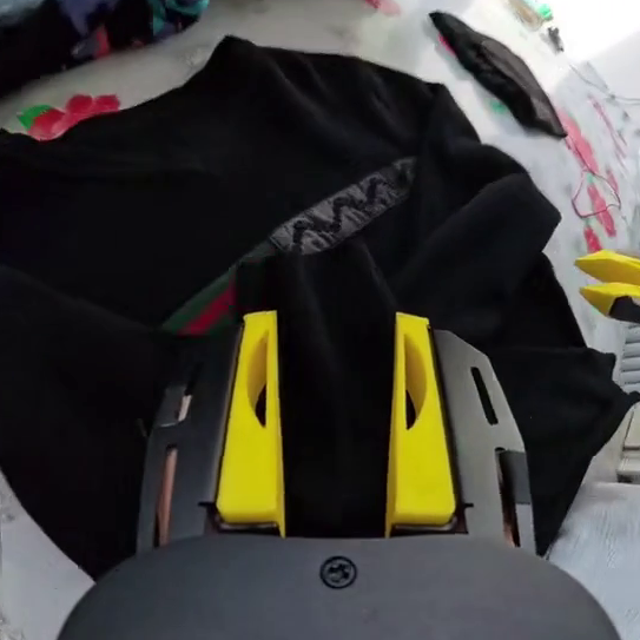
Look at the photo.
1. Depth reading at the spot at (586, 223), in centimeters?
46.6 cm
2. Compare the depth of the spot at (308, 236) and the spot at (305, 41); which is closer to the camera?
The spot at (308, 236)
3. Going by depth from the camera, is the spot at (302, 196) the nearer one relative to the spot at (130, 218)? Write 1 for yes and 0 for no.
0
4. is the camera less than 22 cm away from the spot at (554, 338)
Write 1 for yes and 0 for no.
0
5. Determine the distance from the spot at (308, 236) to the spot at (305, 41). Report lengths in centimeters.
25.5 cm
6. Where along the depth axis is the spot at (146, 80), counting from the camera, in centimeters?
21.3 cm
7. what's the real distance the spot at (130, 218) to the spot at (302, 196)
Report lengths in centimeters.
11.9 cm
